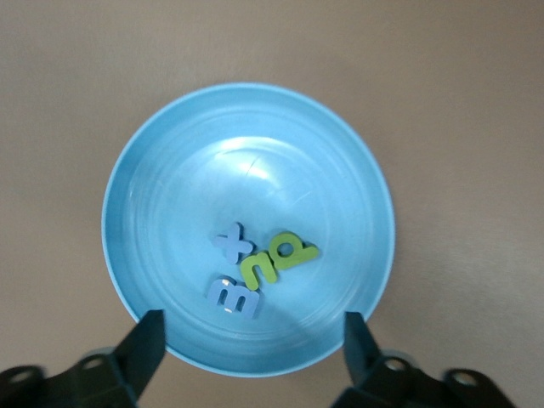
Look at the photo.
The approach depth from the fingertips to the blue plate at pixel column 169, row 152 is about 77 mm.
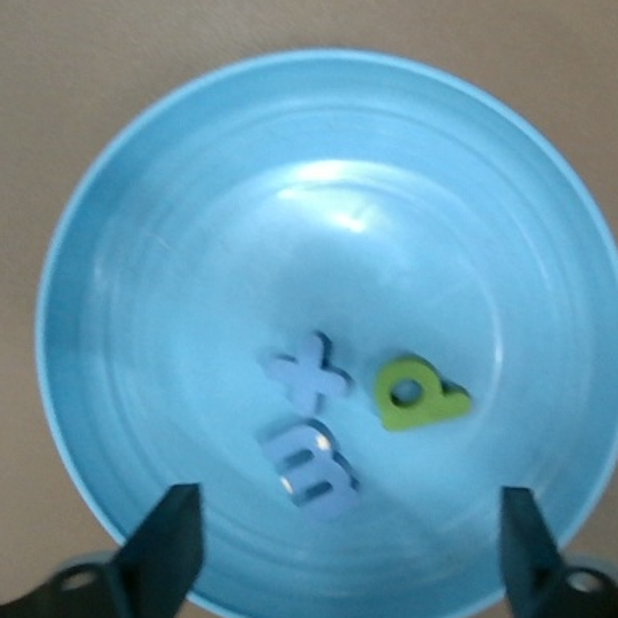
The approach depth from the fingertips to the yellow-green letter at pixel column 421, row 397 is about 59 mm.
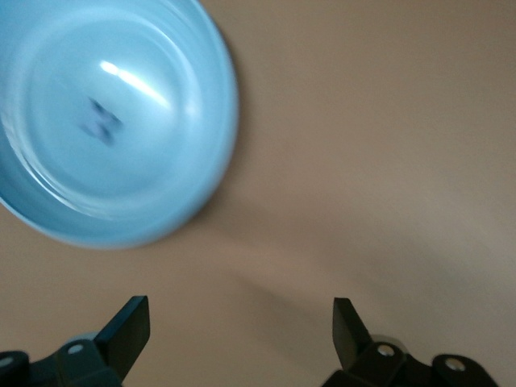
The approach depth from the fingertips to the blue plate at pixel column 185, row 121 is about 72 mm.
